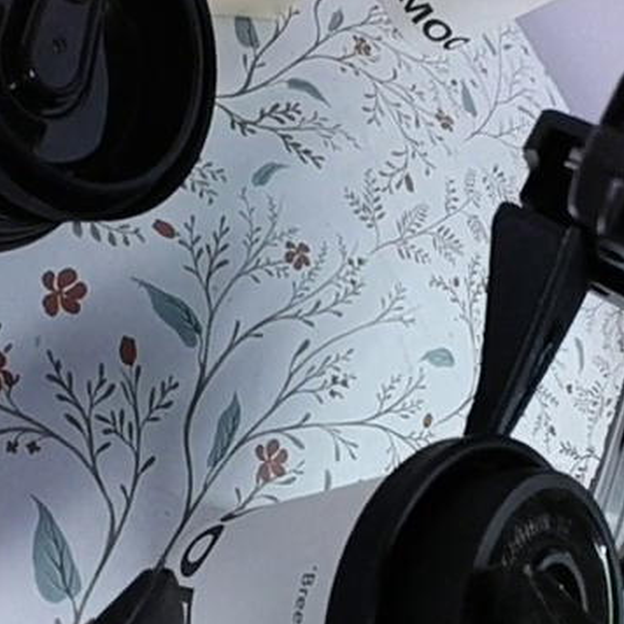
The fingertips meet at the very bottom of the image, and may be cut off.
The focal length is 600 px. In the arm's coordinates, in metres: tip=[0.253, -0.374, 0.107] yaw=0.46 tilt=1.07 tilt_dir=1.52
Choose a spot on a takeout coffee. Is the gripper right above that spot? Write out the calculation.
Takeout coffee: at (286, 605)
Where the gripper would land: (344, 600)
Gap right in the image ≈ 0.006 m (as if seen from straight overhead; perspective puts the point's pixel left of the landing spot)
Gap up in the image ≈ -0.003 m
Image right, in the arm's axes = (cos(yaw), sin(yaw)) = (cos(0.46), sin(0.46)) = (0.896, 0.444)
Image up, in the arm's axes = (-sin(yaw), cos(yaw)) = (-0.444, 0.896)
Move = gap right · image right + gap up · image up = 0.006 · (0.896, 0.444) + (-0.003) · (-0.444, 0.896) = (0.007, 0.000) m
New position = tip + move = (0.253, -0.374) + (0.007, 0.000) = (0.260, -0.374) m
Distance to move = √(0.007² + 0.000²) = 0.007 m
Lined up (within 0.02 m)? 0.007 < 0.02, so yes
